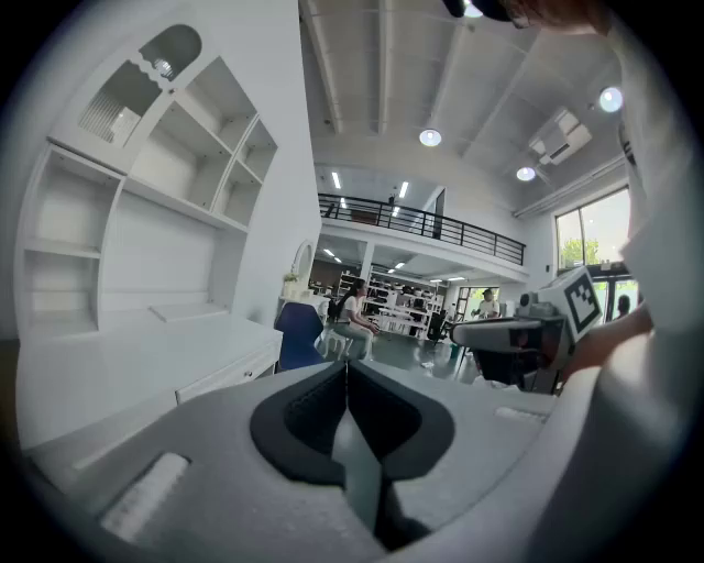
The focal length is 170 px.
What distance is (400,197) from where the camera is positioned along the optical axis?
5.179 m

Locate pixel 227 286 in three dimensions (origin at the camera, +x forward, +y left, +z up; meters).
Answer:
(0.897, 0.756, -0.042)

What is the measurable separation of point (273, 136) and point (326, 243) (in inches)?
203.08

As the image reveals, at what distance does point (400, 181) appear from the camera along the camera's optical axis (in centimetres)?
482.9

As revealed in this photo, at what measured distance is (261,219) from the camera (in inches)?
51.75

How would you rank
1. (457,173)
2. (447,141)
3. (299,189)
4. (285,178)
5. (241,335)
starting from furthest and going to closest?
(457,173) → (447,141) → (299,189) → (285,178) → (241,335)

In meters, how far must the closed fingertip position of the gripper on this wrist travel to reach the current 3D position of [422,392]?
0.057

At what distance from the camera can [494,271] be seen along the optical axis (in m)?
4.188

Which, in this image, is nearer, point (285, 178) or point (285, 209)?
point (285, 178)

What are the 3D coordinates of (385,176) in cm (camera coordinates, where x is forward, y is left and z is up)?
(483.7, -119.4, 337.3)

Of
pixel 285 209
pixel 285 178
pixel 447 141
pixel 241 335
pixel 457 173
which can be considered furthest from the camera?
pixel 457 173

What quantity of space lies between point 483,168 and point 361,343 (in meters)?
6.691

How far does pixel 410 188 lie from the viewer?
16.310ft

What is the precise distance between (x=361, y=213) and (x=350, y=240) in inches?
35.54

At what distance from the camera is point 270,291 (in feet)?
5.680

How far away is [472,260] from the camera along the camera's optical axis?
14.054ft

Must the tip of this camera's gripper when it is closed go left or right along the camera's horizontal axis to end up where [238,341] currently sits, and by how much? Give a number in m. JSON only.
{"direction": "left", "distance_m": 0.486}

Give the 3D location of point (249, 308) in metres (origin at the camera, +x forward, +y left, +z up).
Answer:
(1.413, 0.936, -0.271)

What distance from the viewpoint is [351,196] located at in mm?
5264

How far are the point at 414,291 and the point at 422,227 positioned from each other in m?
2.025

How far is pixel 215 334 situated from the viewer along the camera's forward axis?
1.927 feet

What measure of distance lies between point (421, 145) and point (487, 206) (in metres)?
2.986

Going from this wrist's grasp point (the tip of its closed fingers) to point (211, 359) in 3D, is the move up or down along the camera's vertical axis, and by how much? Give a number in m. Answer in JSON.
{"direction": "down", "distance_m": 0.213}

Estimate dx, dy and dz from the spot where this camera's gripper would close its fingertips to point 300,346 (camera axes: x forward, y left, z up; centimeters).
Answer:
(129.8, 44.2, -55.5)

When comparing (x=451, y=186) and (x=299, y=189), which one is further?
(x=451, y=186)

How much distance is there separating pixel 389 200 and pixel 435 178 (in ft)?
5.354

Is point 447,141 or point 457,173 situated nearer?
point 447,141
